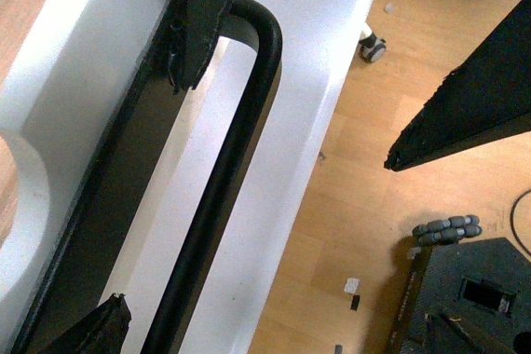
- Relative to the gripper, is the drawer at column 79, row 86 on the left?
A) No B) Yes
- B
